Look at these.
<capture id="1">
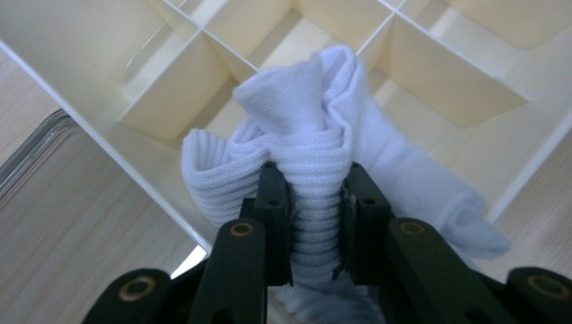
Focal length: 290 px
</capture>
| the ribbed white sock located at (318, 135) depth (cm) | 8.8 |
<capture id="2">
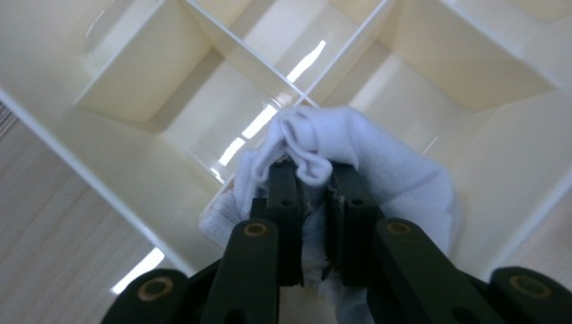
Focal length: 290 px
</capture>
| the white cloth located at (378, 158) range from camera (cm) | 8.9 |
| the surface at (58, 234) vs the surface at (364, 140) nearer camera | surface at (364, 140) |
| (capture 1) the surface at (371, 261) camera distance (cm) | 7.7 |
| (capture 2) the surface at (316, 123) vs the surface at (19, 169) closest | surface at (316, 123) |
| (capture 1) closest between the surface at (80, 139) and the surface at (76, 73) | surface at (76, 73) |
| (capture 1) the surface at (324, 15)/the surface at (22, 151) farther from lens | surface at (22, 151) |
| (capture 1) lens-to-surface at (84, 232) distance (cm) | 17.6 |
